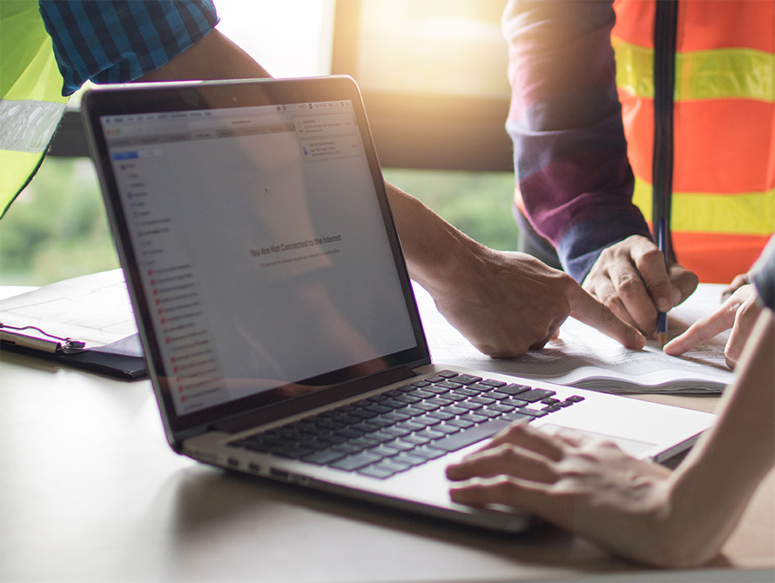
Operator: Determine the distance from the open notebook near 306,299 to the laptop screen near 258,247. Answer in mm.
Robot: About 46 millimeters, straight-line.
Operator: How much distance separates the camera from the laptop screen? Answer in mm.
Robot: Maybe 669 millimeters.
